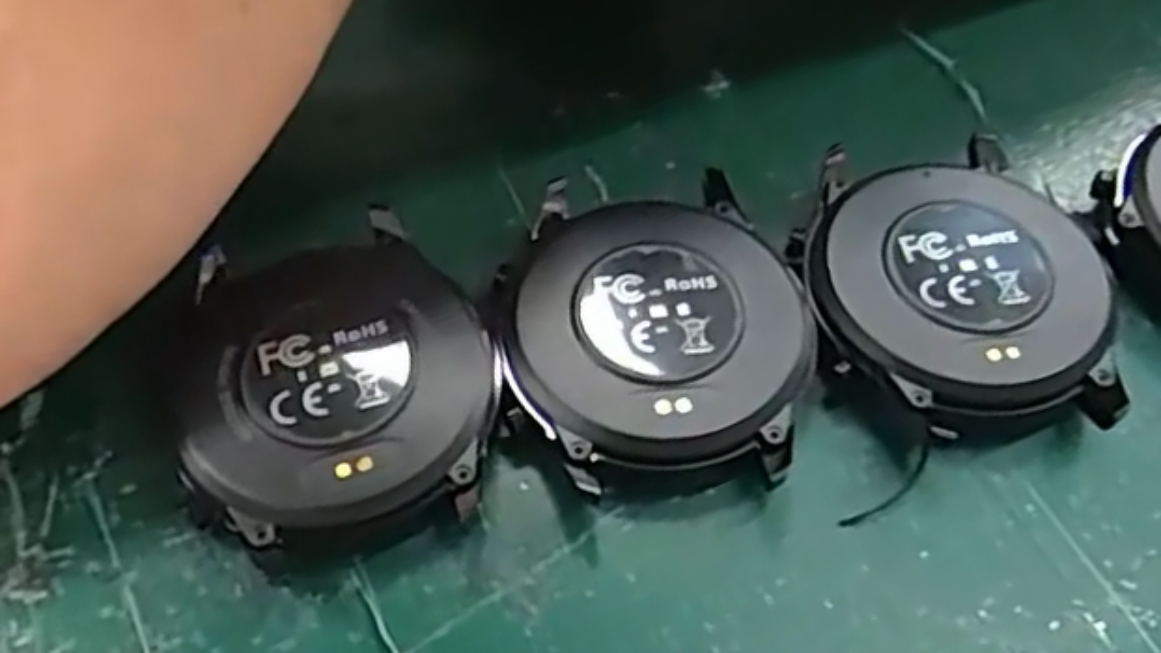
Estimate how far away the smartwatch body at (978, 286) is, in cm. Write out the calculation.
Edges: (790, 264), (1110, 266)
True size ≈ 4.7 cm
Size in pixels = √((1110 - 790)² + (266 - 264)²) = 320 px
Focal length ≈ 1060 px
Depth = focal length · true size / size in pixels = 1060 · 4.7 / 320 = 15.6 cm
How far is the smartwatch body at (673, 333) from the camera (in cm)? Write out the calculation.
Edges: (708, 169), (708, 466)
True size ≈ 4.4 cm
Size in pixels = 466 - 169 = 297 px
Depth = focal length · true size / size in pixels = 1060 · 4.4 / 297 = 15.7 cm
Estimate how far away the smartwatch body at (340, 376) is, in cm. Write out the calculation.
Edges: (371, 204), (371, 521)
True size ≈ 4.5 cm
Size in pixels = 521 - 204 = 317 px
Depth = focal length · true size / size in pixels = 1060 · 4.5 / 317 = 15.0 cm
